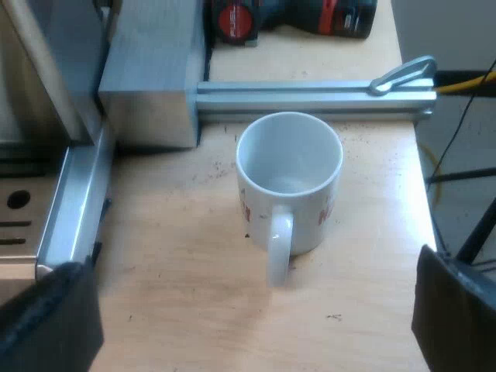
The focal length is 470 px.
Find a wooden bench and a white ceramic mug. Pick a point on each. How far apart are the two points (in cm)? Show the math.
Wooden bench: pixel (178, 294), depth ≈ 39.7 cm
White ceramic mug: pixel (291, 154), depth ≈ 41.0 cm
Gap in the image plane ≈ 15.2 cm
Depth gap = 41.0 − 39.7 = 1.3 cm
Total distance = √(gap in the image plane² + depth gap²) = √(15.2² + 1.3²) = 15.3 cm
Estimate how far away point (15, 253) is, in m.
0.359
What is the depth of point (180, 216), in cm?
44.0
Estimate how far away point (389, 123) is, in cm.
49.2
